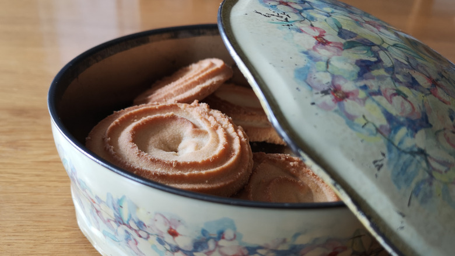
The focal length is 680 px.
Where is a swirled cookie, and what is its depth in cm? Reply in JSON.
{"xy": [177, 146], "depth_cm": 28.6}
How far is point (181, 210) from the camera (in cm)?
23.0
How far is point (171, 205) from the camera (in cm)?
23.0
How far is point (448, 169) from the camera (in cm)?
23.2
